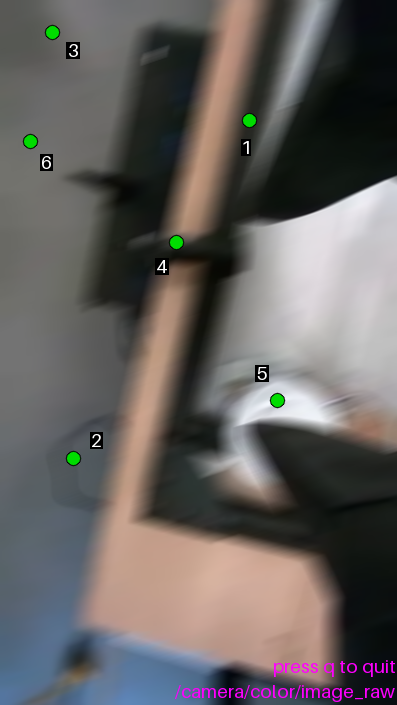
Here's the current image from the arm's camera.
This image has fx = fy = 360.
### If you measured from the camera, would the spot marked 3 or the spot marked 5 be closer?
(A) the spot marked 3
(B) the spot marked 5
(B)

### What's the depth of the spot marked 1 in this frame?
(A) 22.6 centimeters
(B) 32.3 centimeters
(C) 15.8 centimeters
(A)

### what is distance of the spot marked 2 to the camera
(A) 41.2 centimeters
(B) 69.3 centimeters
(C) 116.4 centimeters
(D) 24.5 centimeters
(C)

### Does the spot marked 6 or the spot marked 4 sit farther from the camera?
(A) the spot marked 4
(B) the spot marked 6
(B)

